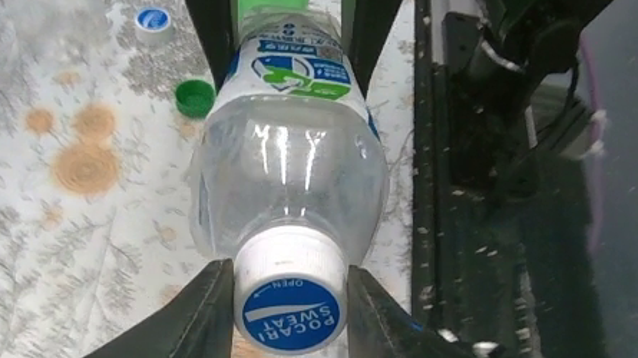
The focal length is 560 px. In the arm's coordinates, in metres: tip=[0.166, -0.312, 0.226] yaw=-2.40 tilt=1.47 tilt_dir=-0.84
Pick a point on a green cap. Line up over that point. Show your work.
Green cap: pixel (195, 96)
Where the gripper would land: (291, 277)
Offset right in the image ≈ -0.053 m
Offset up in the image ≈ 0.247 m
Image right, in the arm's axes = (cos(yaw), sin(yaw)) = (cos(-2.40), sin(-2.40)) = (-0.737, -0.675)
Image up, in the arm's axes = (-sin(yaw), cos(yaw)) = (0.675, -0.737)
Move = offset right × image right + offset up × image up = -0.053 × (-0.737, -0.675) + 0.247 × (0.675, -0.737) = (0.206, -0.146) m
Goal = tip + move = (0.166, -0.312) + (0.206, -0.146) = (0.372, -0.458) m
Distance to move = √(0.206² + (-0.146)²) = 0.252 m
Lined up already (within 0.02 m)? 0.252 ≥ 0.02, so no
